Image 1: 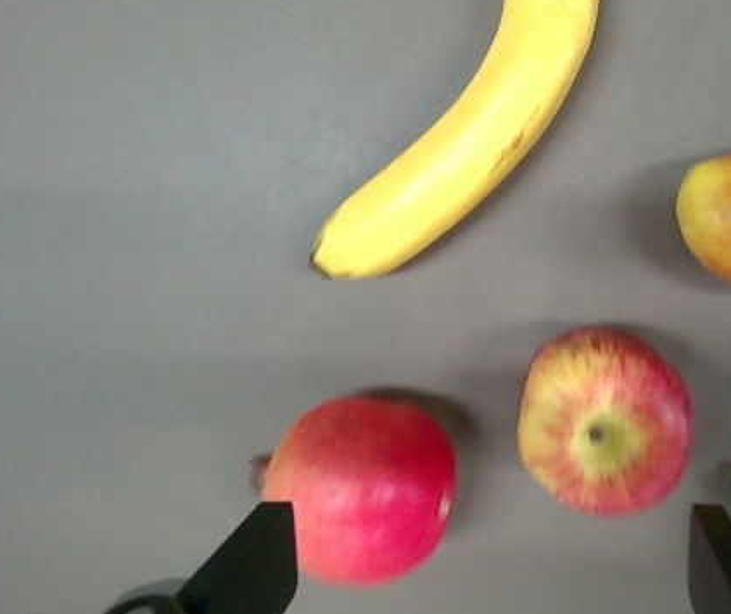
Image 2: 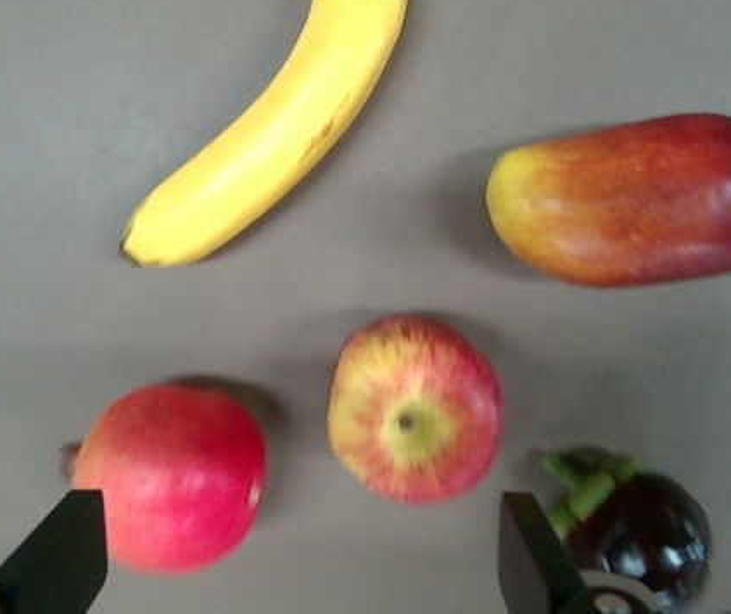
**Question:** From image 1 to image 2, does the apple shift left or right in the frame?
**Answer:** left

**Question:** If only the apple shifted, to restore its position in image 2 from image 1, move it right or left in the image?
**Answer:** left

